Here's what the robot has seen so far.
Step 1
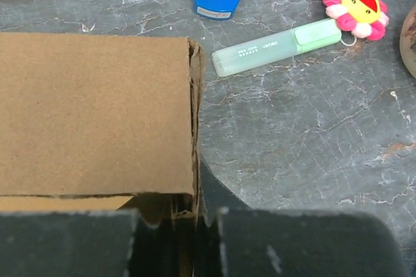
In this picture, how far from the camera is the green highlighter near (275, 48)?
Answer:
24.5 cm
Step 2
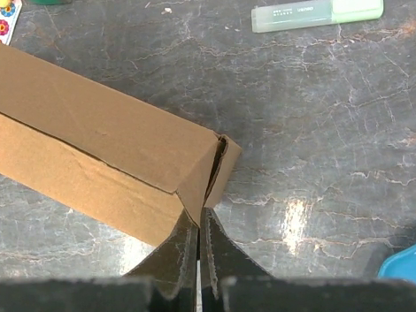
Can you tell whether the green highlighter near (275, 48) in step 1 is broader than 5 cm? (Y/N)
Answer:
N
